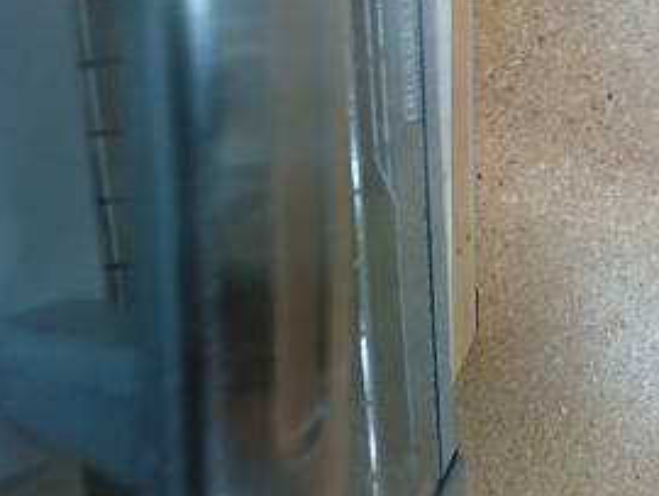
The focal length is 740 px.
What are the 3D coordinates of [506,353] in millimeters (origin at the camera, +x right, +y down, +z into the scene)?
(75, 44, 315)

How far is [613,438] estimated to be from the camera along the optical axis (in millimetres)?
308

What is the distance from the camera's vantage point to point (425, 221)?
0.232 m

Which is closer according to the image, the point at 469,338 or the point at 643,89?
the point at 643,89

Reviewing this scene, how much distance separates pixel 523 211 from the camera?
0.991ft

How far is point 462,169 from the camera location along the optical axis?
0.283 metres

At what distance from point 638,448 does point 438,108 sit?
0.172 meters

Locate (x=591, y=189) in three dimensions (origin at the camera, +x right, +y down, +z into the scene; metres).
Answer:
(0.103, -0.023, 0.293)

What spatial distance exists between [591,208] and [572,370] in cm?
6.7

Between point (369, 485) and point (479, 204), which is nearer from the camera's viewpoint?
point (369, 485)

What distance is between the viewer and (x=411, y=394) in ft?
0.727

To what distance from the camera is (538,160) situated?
297mm

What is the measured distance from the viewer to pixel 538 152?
0.296 meters

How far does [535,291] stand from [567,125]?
0.223ft

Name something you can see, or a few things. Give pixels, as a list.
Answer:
- shiny metal bar (257, 245)

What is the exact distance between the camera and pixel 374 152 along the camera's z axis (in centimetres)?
21.2

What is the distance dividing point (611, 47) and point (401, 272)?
13.3cm

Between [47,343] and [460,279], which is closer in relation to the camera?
[47,343]
